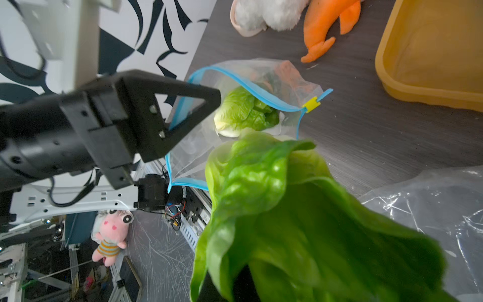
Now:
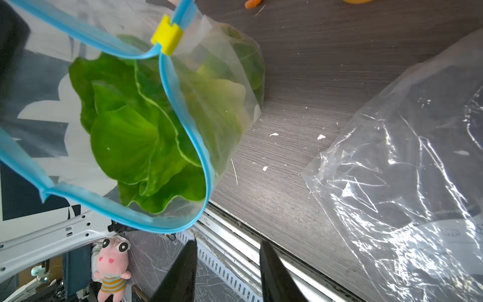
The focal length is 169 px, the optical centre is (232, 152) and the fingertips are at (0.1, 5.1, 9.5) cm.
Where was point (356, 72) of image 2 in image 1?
[381, 152]
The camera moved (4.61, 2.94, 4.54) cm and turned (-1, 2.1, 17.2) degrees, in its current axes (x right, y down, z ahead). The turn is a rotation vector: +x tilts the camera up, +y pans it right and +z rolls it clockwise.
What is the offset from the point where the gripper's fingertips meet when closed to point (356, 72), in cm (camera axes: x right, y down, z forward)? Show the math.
Same point in image 1: (381, 152)
Lens distortion: small, but non-square pixels can throw off triangulation
Estimated depth ≈ 23.0 cm
Right of the camera ≈ 16.9 cm
Down from the camera ≈ -10.2 cm
Offset = (right, down, depth) − fingertips = (16.9, -10.2, 23.0) − (0.1, 5.1, 9.5) = (16.8, -15.3, 13.5) cm
Would closing now pinch that exact spot? no
